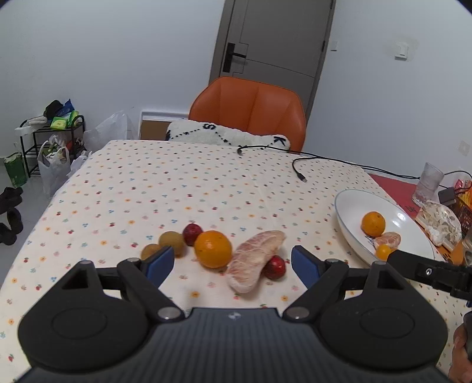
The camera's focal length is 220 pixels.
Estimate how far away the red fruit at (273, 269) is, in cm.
22.9
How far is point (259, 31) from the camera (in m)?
1.285
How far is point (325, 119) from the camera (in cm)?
150.1
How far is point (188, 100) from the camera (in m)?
1.529
